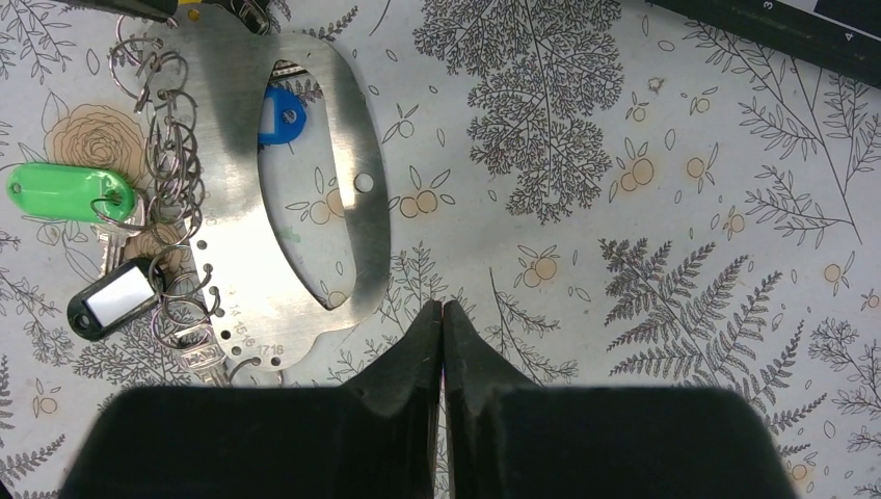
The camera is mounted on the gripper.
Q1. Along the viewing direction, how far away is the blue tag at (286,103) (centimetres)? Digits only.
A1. 18.2

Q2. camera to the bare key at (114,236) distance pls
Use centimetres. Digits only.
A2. 18.7

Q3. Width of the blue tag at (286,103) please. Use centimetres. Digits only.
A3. 1.7

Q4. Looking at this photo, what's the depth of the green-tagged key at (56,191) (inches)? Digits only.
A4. 7.0

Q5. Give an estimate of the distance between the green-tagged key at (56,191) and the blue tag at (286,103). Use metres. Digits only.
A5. 0.099

